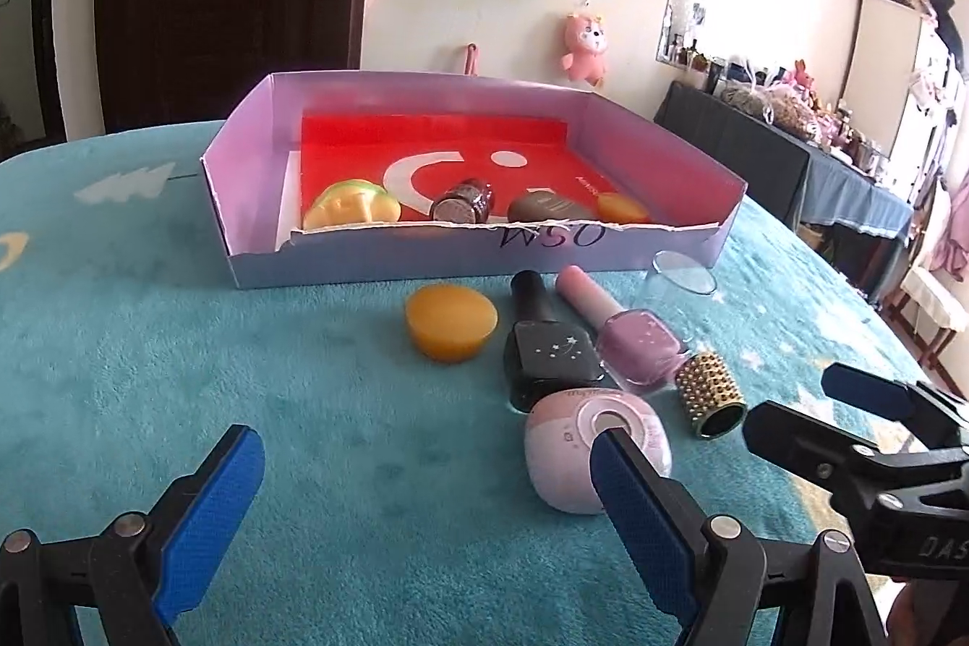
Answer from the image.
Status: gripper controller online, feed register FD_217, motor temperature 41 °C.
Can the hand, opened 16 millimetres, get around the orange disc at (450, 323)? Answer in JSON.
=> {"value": false}
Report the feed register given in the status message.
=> The feed register is FD_217.
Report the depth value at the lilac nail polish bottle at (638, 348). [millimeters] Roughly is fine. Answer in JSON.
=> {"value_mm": 170}
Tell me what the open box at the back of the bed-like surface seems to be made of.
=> Cardboard
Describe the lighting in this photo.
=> The room is lit by bright daylight, with the upper right area looking washed out.
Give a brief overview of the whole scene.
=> A gripper with blue pads reaches over a teal, fleecy surface with several small items on it, including two nail polish bottles and a studded gold cylinder. Behind them is an open lilac box with a red interior and a few objects inside. A room with a dark door, a pink toy on the wall and a cluttered table is visible in the background.
